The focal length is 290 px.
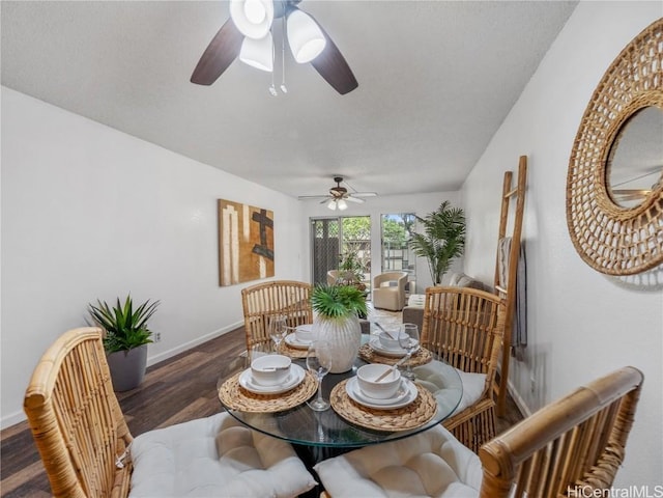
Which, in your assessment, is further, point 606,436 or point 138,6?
point 138,6

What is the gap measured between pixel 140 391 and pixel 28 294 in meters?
1.14

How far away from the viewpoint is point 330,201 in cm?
486

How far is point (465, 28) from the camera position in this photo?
151cm

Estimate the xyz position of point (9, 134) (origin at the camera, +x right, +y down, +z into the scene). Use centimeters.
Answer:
(-230, -82, 207)

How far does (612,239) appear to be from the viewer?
1.08 m

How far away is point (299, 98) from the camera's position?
7.24 feet

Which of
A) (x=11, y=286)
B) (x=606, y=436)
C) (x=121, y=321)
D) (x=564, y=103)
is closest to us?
(x=606, y=436)

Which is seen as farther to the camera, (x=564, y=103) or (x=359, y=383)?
(x=564, y=103)

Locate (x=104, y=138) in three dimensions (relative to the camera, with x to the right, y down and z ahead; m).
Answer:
(-2.10, -1.02, 2.67)

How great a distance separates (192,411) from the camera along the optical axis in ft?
7.24

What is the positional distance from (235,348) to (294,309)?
1.92 m

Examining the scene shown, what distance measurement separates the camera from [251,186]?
16.5 ft

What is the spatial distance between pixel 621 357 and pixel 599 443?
2.42 ft

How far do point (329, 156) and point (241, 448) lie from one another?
3.17m

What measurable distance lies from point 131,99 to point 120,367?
2187 millimetres

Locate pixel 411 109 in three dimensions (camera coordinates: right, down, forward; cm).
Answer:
(67, -116, 240)

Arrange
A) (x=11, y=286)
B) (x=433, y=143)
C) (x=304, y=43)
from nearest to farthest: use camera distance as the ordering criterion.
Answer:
1. (x=304, y=43)
2. (x=11, y=286)
3. (x=433, y=143)

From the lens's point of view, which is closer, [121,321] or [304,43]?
[304,43]

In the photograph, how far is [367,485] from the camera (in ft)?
2.90

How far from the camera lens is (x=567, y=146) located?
1468mm

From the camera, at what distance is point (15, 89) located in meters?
2.07

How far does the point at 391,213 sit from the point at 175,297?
4667mm
